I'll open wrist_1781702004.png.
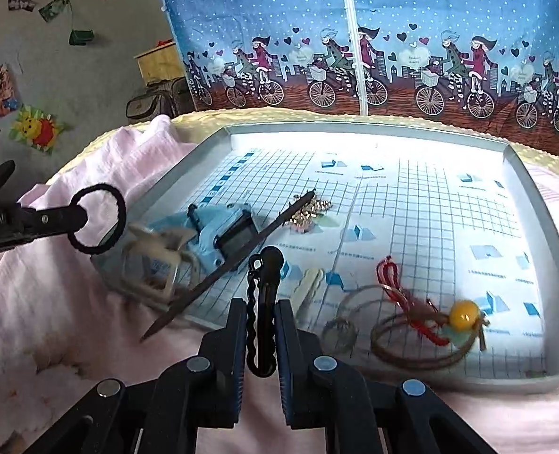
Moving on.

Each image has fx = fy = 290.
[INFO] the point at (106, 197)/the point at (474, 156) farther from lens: the point at (106, 197)
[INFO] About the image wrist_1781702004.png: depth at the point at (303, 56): 84.8 cm
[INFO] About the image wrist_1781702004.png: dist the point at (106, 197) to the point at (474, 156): 41.5 cm
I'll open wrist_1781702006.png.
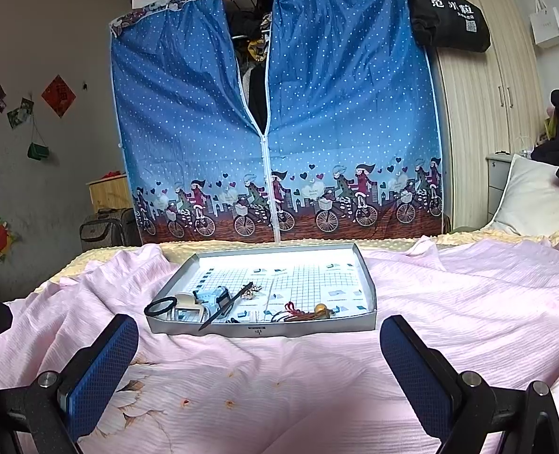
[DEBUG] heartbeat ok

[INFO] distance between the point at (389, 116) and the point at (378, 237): 51.7 cm
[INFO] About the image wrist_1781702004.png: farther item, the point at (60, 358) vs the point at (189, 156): the point at (189, 156)
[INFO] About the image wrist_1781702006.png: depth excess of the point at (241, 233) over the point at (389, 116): 25.2 cm
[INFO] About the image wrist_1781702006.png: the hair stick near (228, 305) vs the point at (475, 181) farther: the point at (475, 181)
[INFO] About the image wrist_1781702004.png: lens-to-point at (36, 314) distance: 17.5 cm
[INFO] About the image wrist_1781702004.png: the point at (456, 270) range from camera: 17.1 cm
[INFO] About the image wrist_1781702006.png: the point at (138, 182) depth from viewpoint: 135.4 cm
